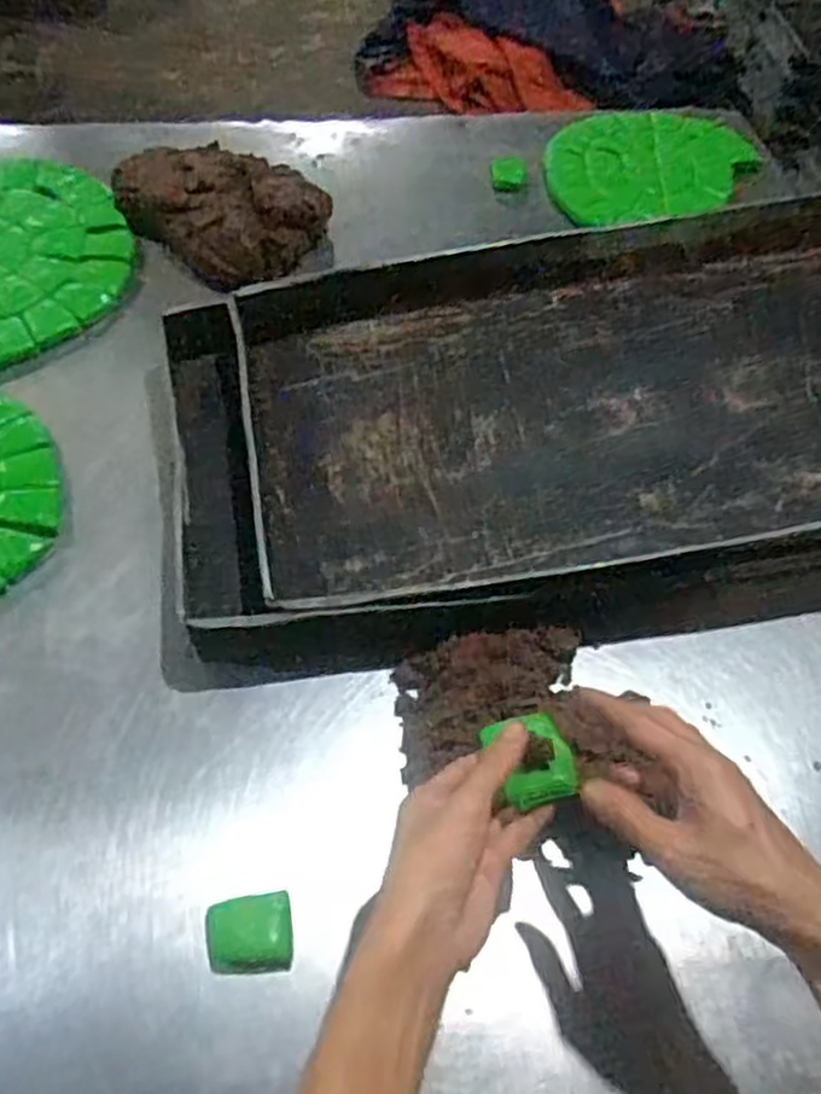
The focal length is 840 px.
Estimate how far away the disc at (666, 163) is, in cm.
108.4
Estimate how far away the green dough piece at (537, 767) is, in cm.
50.8
